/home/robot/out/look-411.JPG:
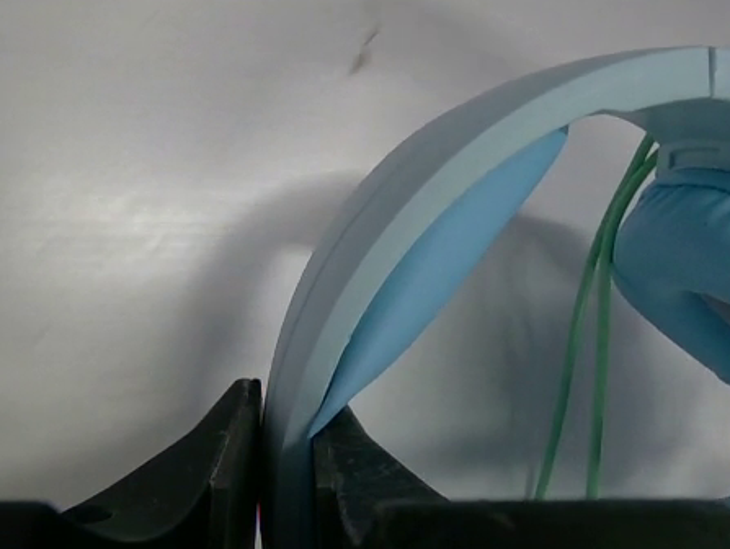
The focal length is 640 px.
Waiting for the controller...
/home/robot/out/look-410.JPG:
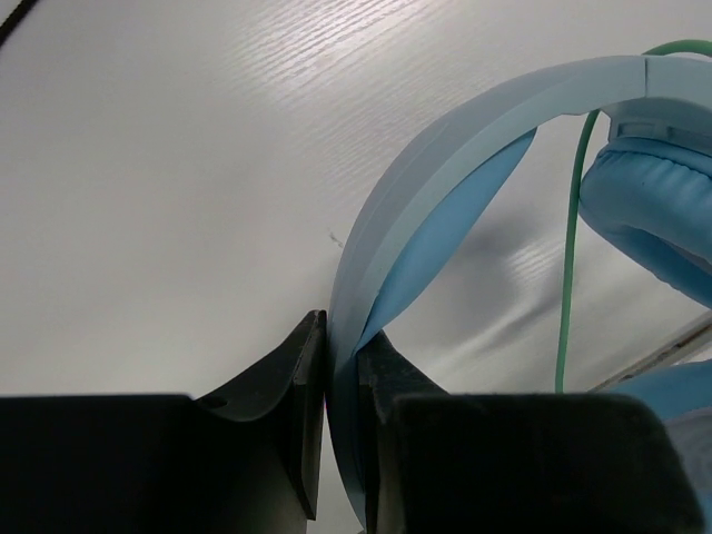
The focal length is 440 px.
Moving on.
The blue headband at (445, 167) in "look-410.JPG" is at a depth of 103 mm.
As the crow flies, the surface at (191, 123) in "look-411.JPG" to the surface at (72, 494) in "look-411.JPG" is 97 mm.
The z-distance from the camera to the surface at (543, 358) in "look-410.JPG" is 303 mm.
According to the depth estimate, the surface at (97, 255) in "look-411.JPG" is 151 mm from the camera.
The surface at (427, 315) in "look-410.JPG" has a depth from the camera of 286 mm.
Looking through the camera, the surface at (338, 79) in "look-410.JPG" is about 251 mm away.
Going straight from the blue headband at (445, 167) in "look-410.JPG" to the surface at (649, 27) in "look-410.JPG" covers 263 mm.
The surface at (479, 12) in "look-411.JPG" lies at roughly 218 mm from the camera.
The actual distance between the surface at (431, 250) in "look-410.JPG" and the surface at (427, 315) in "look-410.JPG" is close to 180 mm.
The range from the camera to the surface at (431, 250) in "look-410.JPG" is 112 mm.
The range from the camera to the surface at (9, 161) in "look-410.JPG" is 237 mm.
